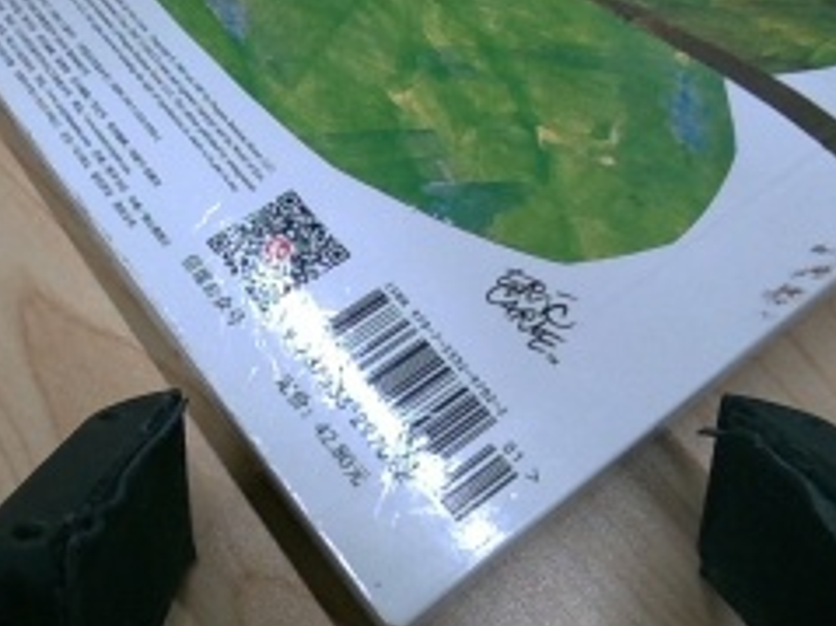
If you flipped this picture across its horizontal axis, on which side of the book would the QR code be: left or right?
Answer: left
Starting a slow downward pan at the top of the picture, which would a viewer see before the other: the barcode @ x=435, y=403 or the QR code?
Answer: the QR code
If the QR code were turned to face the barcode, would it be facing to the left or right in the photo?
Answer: right
